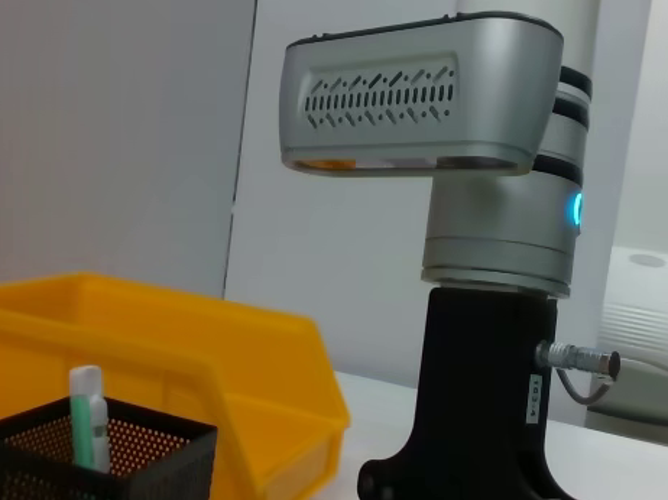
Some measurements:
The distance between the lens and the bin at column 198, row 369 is forty-four centimetres.
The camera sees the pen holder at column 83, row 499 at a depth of thirty-two centimetres.
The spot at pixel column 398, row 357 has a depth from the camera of ninety-two centimetres.
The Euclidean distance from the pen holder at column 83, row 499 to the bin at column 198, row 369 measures thirteen centimetres.
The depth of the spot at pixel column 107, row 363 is forty-six centimetres.
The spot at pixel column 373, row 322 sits ninety-three centimetres from the camera.
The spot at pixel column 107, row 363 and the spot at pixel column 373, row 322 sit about forty-nine centimetres from each other.
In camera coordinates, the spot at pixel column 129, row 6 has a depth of seventy-three centimetres.
